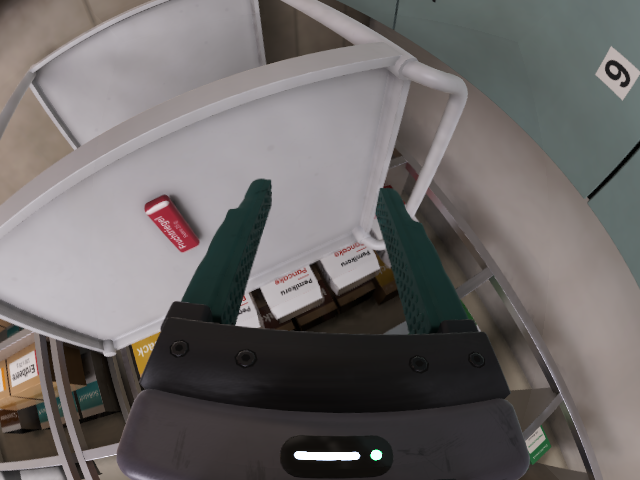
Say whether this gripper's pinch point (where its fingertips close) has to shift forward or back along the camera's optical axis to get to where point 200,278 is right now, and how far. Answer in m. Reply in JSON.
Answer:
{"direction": "back", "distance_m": 0.078}

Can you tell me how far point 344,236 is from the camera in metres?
0.610

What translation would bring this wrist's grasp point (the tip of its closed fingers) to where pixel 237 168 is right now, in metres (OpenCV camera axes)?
(-0.096, -0.056, 0.150)

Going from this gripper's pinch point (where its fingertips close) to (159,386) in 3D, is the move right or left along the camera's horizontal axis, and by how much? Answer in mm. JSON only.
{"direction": "left", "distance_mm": 35}

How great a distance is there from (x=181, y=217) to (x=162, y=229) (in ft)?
0.090

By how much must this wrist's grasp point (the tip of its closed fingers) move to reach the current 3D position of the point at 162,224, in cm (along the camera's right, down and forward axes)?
(-18.4, 0.7, 13.6)

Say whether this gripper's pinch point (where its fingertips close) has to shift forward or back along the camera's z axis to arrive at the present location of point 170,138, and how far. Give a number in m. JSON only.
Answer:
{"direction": "forward", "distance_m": 0.072}

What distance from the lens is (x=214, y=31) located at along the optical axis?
0.609 meters

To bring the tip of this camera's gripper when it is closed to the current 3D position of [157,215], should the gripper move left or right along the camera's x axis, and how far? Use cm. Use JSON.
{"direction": "left", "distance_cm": 18.2}

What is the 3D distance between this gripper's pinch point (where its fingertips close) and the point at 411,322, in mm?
94

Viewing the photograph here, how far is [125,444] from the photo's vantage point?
0.035 metres

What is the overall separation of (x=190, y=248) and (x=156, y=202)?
0.334 feet

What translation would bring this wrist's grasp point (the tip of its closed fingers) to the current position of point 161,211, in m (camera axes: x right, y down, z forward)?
(-0.175, -0.006, 0.120)

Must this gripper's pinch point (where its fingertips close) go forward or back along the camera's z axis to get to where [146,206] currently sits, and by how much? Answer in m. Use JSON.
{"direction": "forward", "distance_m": 0.111}

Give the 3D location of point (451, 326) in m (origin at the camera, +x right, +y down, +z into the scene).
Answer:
(0.039, 0.025, 0.077)

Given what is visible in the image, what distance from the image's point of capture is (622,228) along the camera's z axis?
20.7 centimetres

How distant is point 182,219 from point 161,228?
0.028 metres

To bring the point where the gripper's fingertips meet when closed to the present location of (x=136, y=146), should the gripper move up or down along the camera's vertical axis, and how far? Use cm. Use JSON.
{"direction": "up", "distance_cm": 5.3}

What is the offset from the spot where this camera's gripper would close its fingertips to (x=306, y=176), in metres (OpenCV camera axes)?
(-0.021, -0.061, 0.223)

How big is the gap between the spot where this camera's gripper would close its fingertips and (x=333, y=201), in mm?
314
